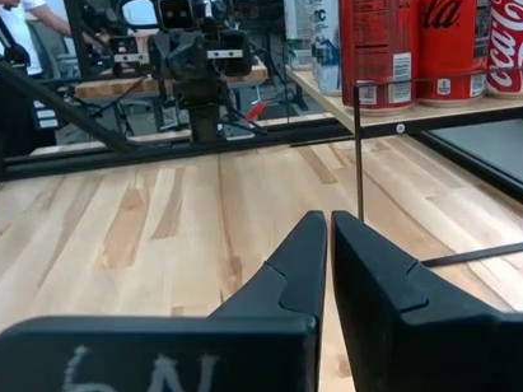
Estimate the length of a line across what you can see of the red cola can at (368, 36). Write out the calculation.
Actual size ≈ 6.4 cm
Edge pixels: (341, 36), (416, 36)
Apparent size = 416 − 341 = 75 px
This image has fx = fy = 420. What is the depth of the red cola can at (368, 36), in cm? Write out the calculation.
Distance = focal length × actual size / apparent size = 420 × 6.4 / 75 = 35.8 cm
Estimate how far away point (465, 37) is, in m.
0.353
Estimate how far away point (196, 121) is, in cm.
74.9
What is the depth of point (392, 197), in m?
0.553
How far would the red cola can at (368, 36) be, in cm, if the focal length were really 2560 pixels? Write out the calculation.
Distance = focal length × actual size / apparent size = 2560 × 6.4 / 75 = 218.5 cm
